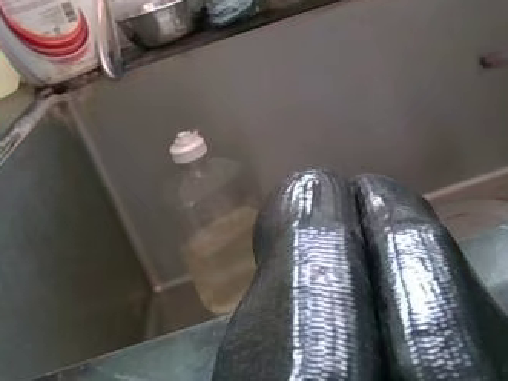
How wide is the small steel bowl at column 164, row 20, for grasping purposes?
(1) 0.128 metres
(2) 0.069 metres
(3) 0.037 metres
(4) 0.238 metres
(3)

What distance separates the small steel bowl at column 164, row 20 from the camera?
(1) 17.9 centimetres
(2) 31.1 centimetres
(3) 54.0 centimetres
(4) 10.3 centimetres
(3)

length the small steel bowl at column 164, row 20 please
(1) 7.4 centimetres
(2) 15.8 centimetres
(1)

